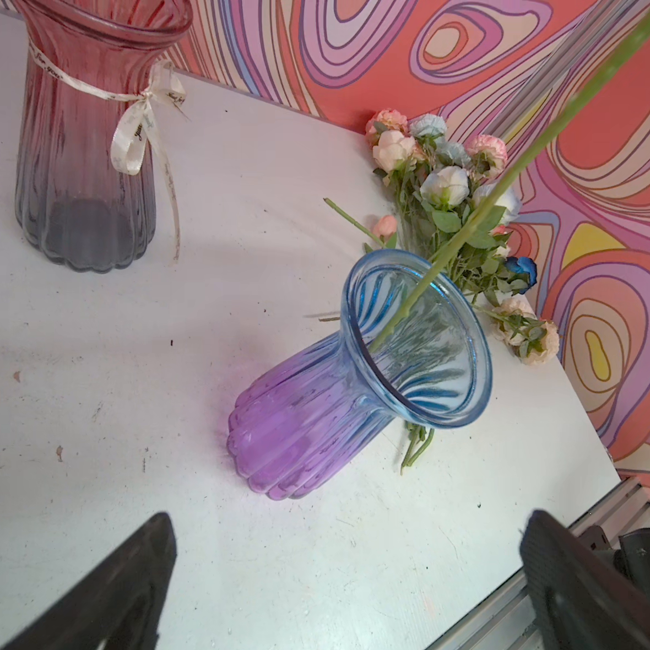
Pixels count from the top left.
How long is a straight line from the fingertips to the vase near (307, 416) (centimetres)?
Approximately 15.2 centimetres.
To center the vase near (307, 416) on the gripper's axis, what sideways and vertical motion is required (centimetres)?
Left: 2.5 centimetres, then down: 7.2 centimetres.
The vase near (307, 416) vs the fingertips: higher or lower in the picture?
Higher.
